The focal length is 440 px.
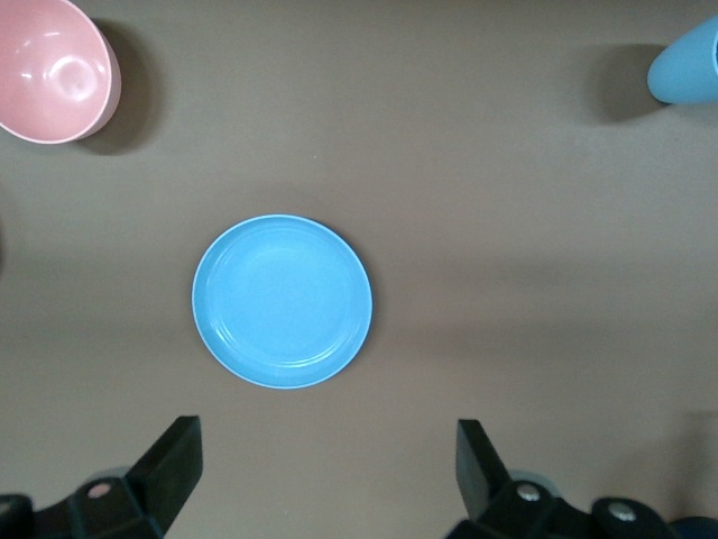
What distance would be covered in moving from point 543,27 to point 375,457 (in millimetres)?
522

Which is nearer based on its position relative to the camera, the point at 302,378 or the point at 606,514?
the point at 606,514

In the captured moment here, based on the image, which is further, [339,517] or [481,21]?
[339,517]

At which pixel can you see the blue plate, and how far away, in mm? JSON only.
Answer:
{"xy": [282, 301], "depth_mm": 500}

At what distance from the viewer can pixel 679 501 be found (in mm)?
550

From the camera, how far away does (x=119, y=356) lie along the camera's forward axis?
1.699 ft

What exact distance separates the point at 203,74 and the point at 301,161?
0.135m

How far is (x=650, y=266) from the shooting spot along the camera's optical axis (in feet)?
1.606

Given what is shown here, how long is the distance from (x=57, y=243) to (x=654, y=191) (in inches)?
26.47

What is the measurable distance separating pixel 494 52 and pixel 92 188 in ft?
1.504

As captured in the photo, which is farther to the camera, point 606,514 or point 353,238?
point 353,238

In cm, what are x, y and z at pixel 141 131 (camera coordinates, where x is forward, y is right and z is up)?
(46.7, -23.8, 15.1)

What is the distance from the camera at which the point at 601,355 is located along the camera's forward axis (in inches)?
20.12

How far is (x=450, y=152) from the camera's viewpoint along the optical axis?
467mm

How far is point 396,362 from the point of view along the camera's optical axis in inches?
20.29

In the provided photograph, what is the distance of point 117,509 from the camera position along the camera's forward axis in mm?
99

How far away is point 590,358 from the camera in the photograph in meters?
0.512

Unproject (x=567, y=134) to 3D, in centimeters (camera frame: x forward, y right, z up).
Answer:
(46.2, 22.0, 14.7)
